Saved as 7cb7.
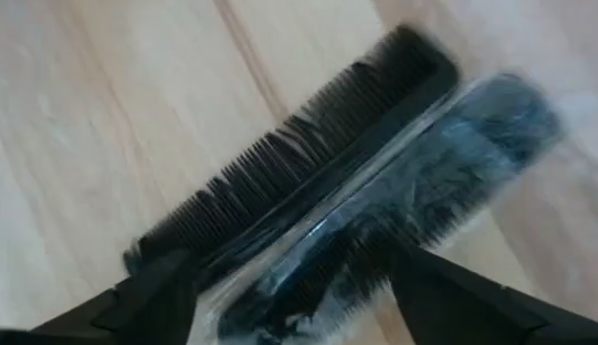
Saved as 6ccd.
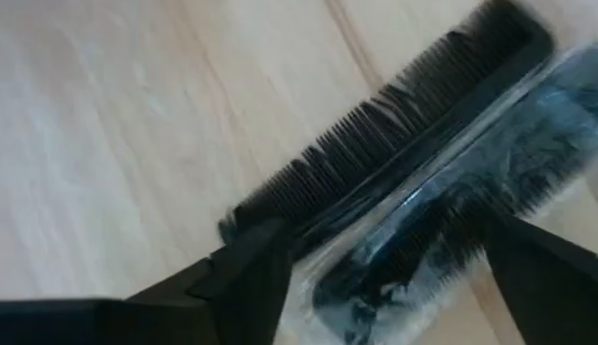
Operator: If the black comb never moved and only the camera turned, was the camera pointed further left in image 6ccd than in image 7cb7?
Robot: yes
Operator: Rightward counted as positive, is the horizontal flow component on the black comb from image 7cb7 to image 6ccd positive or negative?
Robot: positive
